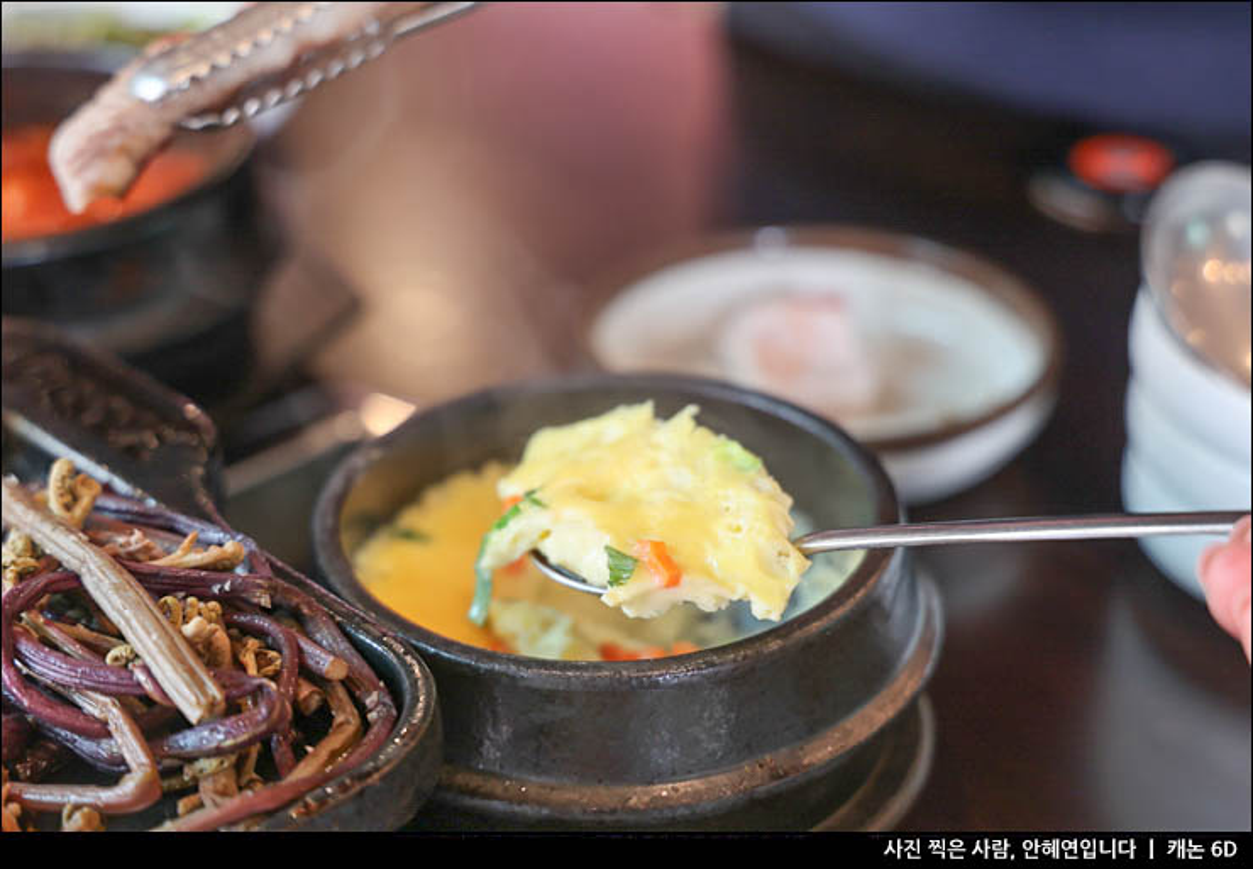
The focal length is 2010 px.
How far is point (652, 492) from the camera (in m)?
0.444
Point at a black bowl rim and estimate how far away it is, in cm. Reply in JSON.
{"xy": [603, 668], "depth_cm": 41.1}
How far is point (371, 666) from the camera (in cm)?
41.1
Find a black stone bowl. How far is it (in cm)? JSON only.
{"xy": [679, 705], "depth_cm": 41.4}
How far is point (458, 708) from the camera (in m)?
0.421
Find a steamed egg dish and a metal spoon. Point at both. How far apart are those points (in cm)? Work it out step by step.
Steamed egg dish: at (608, 534), depth ≈ 43.1 cm
Metal spoon: at (972, 536), depth ≈ 42.0 cm
Offset across the image ≈ 7.6 cm
Depth offset = 43.1 − 42.0 = 1.1 cm
Straight-line distance = √(offset across the image² + depth offset²) = √(7.6² + 1.1²) = 7.7 cm
